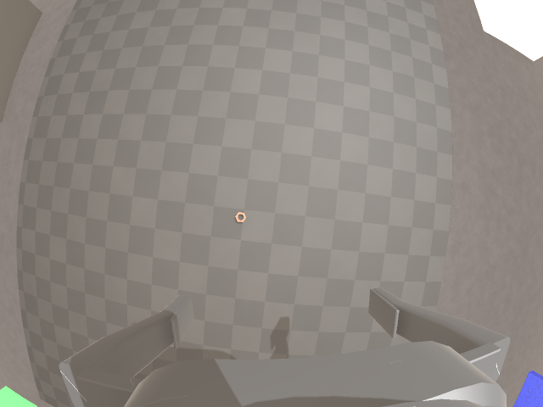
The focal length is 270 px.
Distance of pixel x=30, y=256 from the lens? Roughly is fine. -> 11 in or so.
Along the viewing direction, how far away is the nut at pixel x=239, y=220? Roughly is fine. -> 11 in from the camera.
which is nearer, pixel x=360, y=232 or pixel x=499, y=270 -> pixel x=360, y=232
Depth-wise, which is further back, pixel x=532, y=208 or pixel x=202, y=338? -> Pixel x=532, y=208 is the more distant one.
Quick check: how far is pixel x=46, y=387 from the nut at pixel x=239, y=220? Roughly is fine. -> Roughly 18 in.
